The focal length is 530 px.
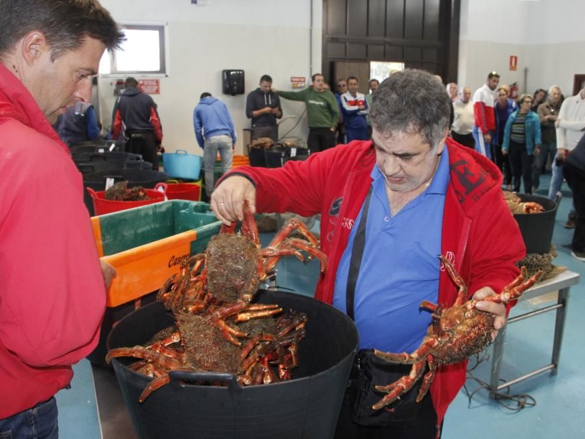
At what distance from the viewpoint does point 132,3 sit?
8.72m

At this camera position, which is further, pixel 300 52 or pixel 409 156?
pixel 300 52

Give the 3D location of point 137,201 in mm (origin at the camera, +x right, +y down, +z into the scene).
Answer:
(-846, -101, 2933)

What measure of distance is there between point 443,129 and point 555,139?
877 cm

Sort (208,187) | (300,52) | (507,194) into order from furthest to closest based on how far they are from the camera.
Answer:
(300,52) > (208,187) > (507,194)

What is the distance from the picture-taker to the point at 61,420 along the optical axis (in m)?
2.82

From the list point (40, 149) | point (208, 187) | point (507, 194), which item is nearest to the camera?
point (40, 149)

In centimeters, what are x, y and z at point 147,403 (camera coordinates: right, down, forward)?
(-30, 37, 109)

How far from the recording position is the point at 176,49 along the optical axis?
9.22 m

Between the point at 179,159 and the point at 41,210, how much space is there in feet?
17.4

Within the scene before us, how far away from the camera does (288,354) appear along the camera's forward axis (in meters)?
1.59

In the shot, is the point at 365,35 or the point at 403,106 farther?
the point at 365,35

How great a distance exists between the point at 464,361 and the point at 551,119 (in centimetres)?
833

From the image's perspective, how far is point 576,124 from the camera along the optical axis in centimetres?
663

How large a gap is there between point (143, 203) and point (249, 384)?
5.11ft

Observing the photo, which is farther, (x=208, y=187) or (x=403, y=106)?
(x=208, y=187)

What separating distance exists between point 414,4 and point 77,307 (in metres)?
11.8

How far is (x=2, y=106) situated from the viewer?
40.5 inches

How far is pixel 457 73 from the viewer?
39.0 ft

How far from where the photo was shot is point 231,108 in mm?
9790

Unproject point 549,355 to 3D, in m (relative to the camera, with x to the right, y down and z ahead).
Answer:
(1.70, 0.90, 3.48)

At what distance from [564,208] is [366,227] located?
268 inches

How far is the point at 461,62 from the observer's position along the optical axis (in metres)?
11.8
